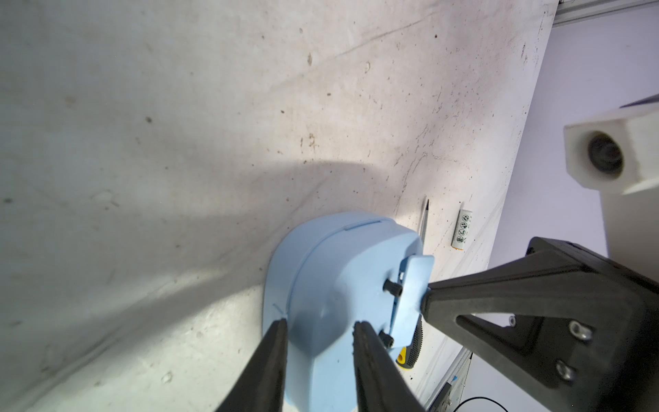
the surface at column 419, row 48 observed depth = 158 mm
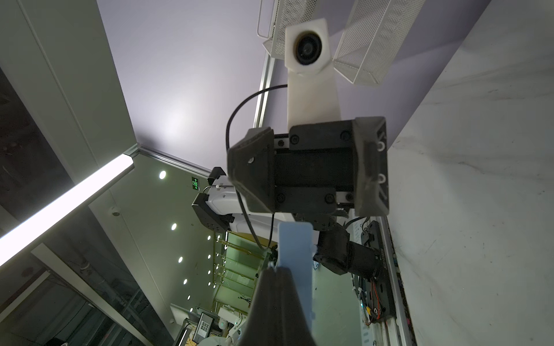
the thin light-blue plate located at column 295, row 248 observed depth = 93 mm
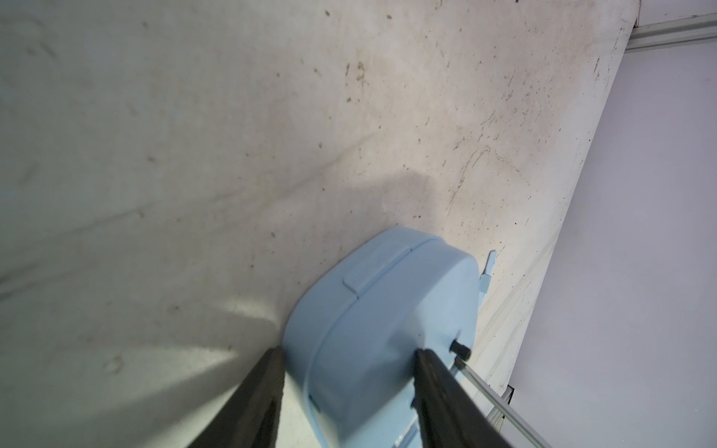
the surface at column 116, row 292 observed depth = 62 mm
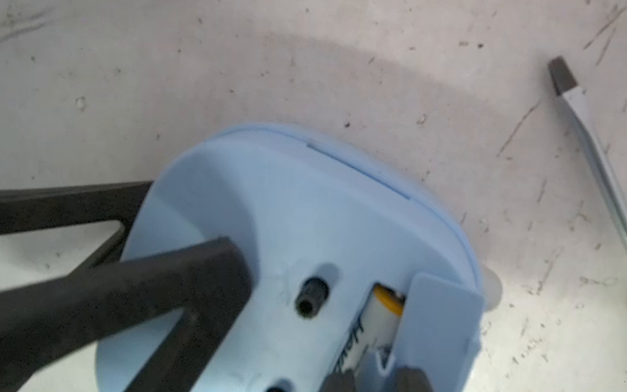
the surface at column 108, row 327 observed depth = 83 mm
